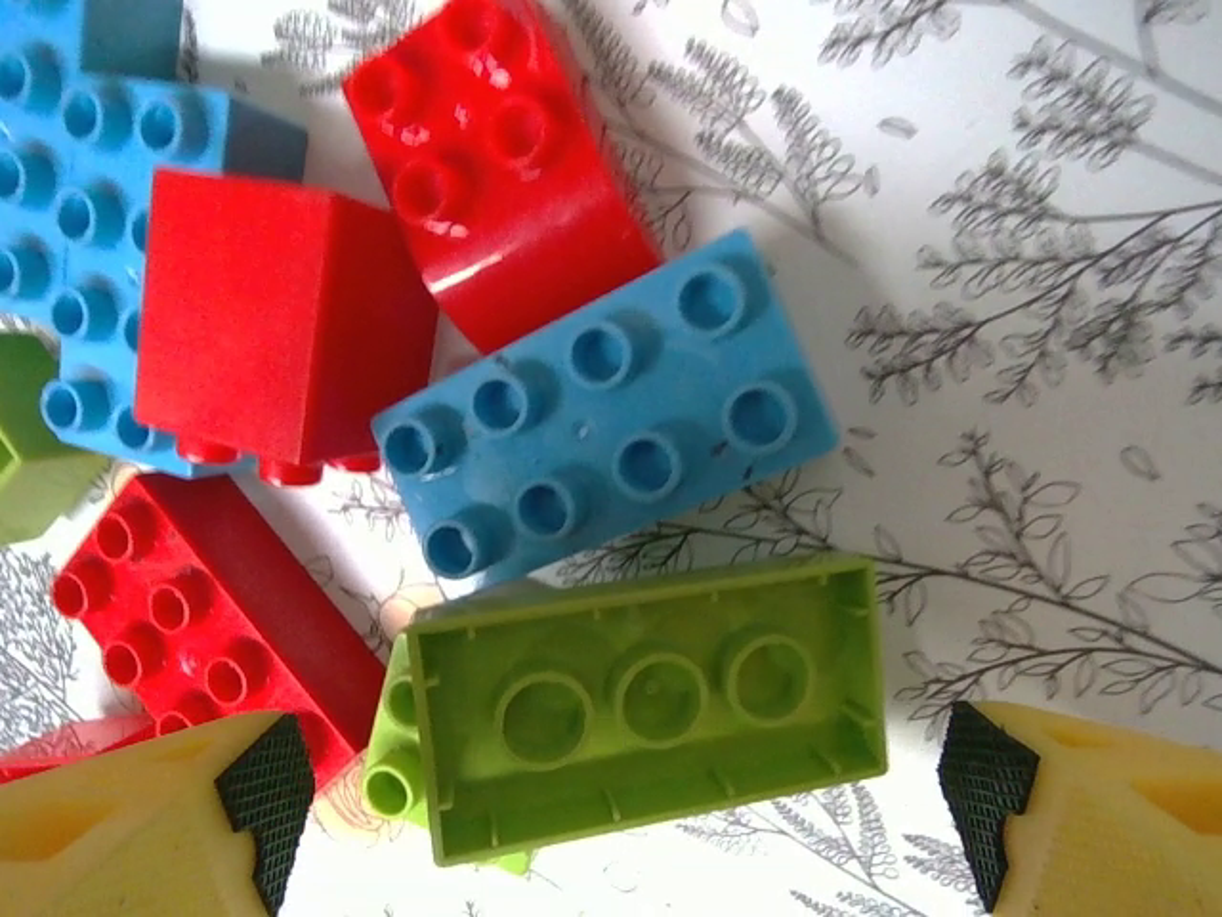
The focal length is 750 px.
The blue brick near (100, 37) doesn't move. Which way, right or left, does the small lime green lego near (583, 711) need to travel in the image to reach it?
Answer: left
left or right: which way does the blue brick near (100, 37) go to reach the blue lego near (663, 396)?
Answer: right
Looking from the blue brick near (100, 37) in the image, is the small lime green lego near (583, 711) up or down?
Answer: down
